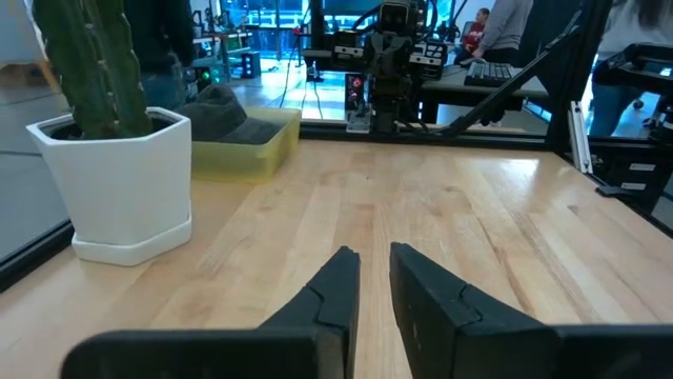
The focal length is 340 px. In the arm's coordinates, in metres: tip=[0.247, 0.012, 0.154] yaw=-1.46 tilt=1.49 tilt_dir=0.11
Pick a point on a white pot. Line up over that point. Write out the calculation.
White pot: pixel (122, 178)
Going straight down, the gripper lands: below the image
Offset right in the image ≈ -0.215 m
Offset up in the image ≈ 0.204 m
Image right, in the arm's axes = (cos(yaw), sin(yaw)) = (cos(-1.46), sin(-1.46)) = (0.111, -0.994)
Image up, in the arm's axes = (-sin(yaw), cos(yaw)) = (0.994, 0.111)
Move = offset right × image right + offset up × image up = -0.215 × (0.111, -0.994) + 0.204 × (0.994, 0.111) = (0.179, 0.236) m
New position = tip + move = (0.247, 0.012) + (0.179, 0.236) = (0.426, 0.248) m
Distance to move = √(0.179² + 0.236²) = 0.296 m
Lined up to begin with (within 0.02 m)? 0.296 ≥ 0.02, so no
